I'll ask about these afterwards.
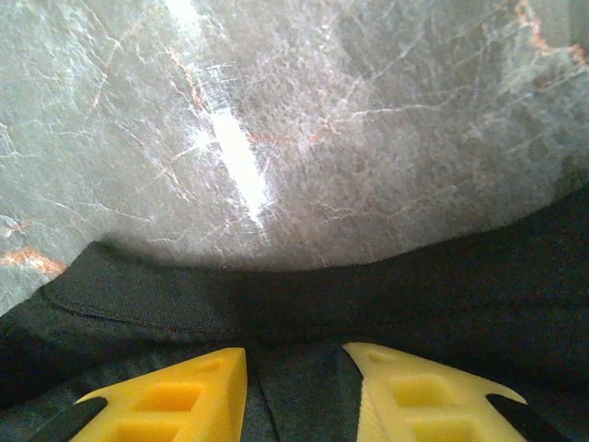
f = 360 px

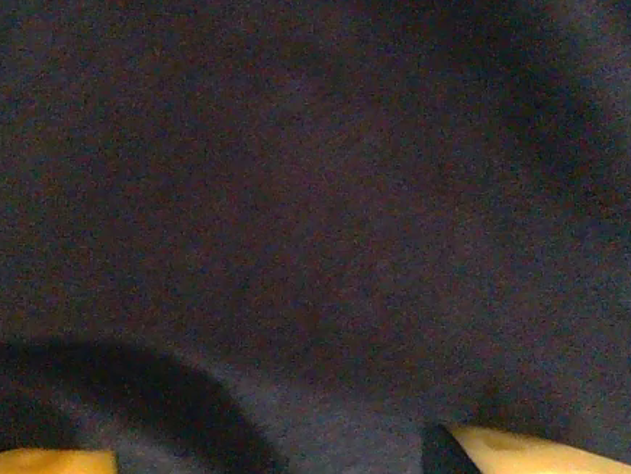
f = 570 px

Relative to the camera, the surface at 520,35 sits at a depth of 78 mm.
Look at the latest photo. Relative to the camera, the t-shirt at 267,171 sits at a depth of 78 mm.
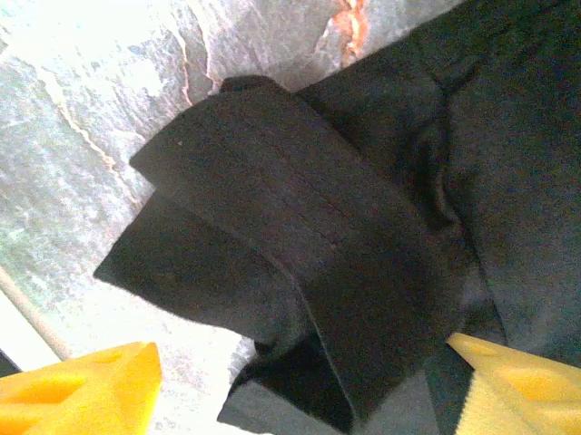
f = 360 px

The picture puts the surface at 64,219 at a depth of 109 mm.
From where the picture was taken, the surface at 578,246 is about 109 mm away.
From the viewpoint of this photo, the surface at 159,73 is 83 mm away.
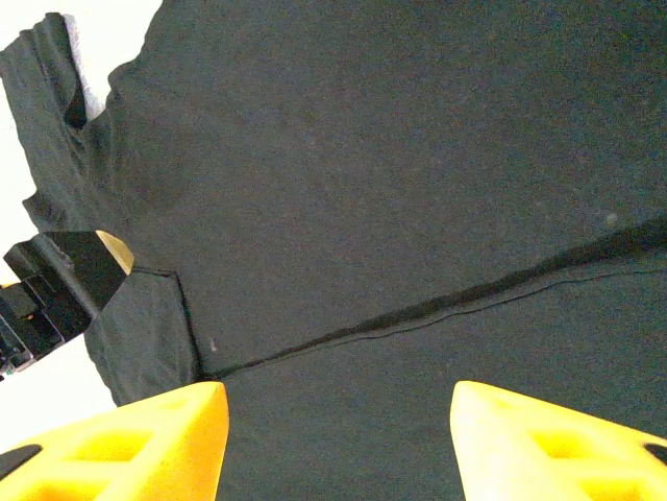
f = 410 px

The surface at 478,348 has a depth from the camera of 199 mm.
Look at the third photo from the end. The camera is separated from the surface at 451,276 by 93 mm.
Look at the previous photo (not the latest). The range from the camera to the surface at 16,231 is 112 mm.
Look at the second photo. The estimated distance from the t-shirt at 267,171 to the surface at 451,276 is 35 mm.
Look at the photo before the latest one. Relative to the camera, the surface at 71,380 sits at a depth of 71 mm.
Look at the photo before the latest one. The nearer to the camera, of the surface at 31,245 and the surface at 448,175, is the surface at 448,175.
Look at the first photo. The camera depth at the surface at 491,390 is 64 mm.
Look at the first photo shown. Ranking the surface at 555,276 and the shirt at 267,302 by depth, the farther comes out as the shirt at 267,302.
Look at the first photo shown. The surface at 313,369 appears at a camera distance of 89 mm.
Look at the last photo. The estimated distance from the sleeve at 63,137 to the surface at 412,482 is 463 mm.
